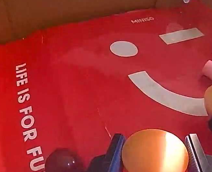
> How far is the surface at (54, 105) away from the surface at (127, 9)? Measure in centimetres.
~18.0 centimetres
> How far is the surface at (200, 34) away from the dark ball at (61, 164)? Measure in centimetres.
~23.9 centimetres
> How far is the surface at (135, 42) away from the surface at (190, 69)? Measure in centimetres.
~7.3 centimetres
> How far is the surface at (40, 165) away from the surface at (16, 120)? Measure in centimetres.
~4.9 centimetres
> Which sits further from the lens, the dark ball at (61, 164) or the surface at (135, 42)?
the surface at (135, 42)
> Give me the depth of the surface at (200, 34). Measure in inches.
~9.8 inches
